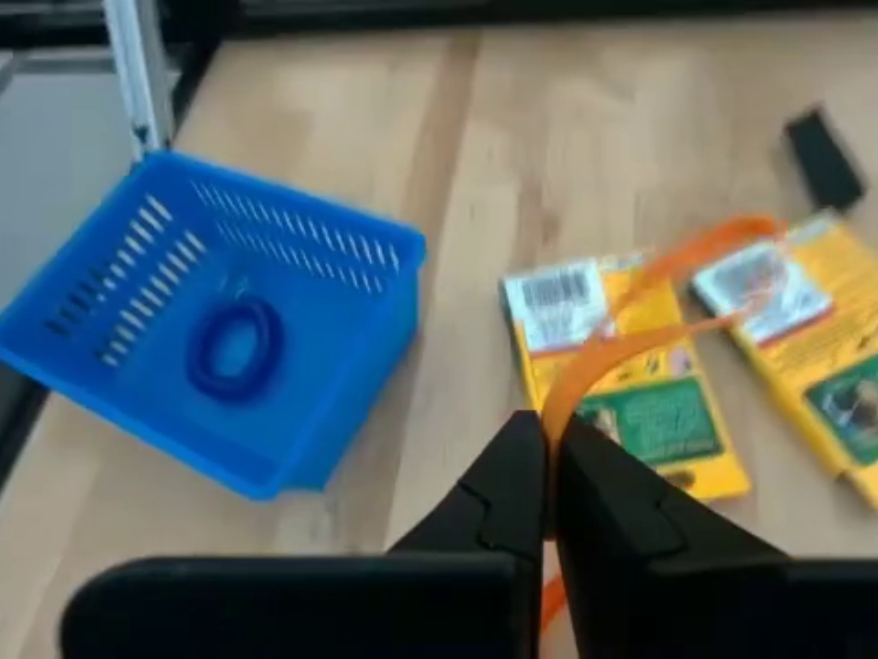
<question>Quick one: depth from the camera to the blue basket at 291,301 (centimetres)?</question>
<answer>28.7</answer>
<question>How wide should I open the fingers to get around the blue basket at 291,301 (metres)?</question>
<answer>0.150</answer>
